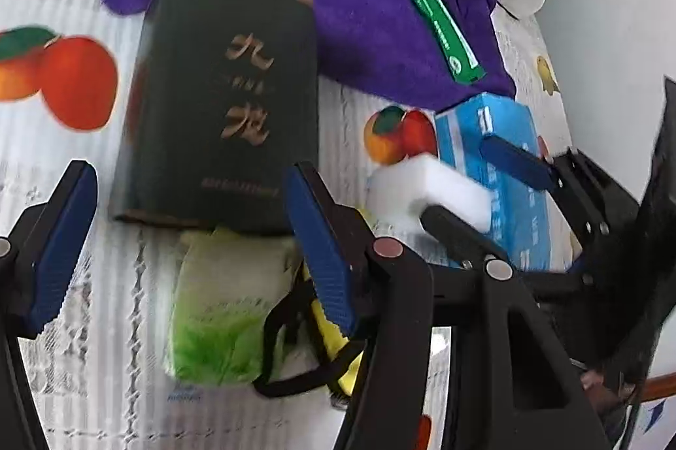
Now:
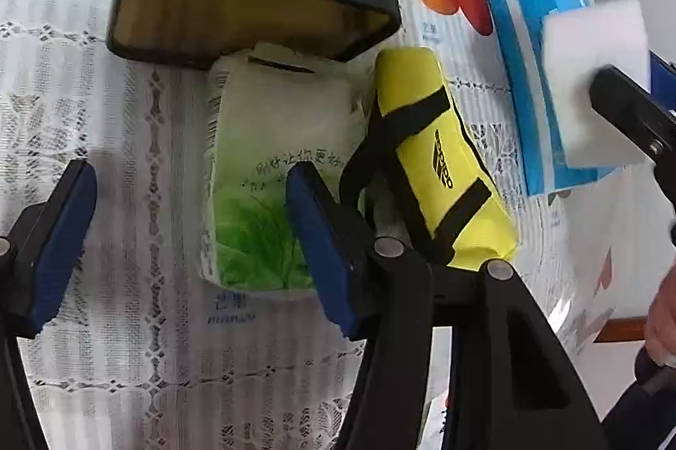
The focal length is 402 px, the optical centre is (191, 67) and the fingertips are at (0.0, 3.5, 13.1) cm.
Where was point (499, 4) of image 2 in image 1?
[447, 146]
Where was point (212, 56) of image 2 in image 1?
[183, 226]
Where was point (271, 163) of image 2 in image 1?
[220, 304]
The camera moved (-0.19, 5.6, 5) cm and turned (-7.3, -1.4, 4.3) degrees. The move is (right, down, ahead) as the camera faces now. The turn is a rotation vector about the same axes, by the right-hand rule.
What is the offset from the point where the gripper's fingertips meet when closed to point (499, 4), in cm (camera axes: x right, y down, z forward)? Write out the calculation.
Match in image 1: (447, 146)
Lens distortion: too large to triangulate
Depth: about 21.0 cm
Right of the camera: about 20.8 cm
Down from the camera: about -4.3 cm
From the fingertips = (right, down, depth) - fingertips = (20.8, -4.3, 21.0) - (0.0, 3.5, 13.1) = (20.8, -7.8, 7.9) cm
Would closing now pinch that exact spot? no
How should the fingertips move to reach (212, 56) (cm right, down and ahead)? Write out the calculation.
Match in image 1: (183, 226)
Lens distortion: too large to triangulate
Depth: about 13.6 cm
Right of the camera = (x - centre x) * depth / focal length = (212 - 191) * 13.6 / 402 = 0.7 cm
Down from the camera = (y - centre y) * depth / focal length = (56 - 67) * 13.6 / 402 = -0.4 cm
From the fingertips = (right, down, depth) - fingertips = (0.7, -0.4, 13.6) - (0.0, 3.5, 13.1) = (0.7, -3.9, 0.5) cm
Would closing now pinch that exact spot? no
